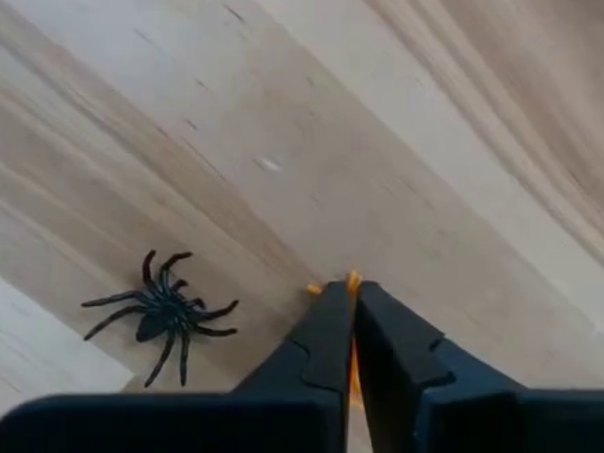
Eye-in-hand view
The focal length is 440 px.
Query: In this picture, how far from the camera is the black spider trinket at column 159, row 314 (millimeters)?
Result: I'd estimate 108 millimeters.
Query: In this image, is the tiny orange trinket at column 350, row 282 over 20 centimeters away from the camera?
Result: No.
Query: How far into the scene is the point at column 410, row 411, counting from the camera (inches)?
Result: Looks like 2.5 inches.
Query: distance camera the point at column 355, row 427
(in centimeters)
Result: It's roughly 12.0 centimeters from the lens.
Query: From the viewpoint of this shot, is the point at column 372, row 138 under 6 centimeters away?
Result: No.
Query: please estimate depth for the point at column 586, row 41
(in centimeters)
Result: Roughly 9.8 centimeters.
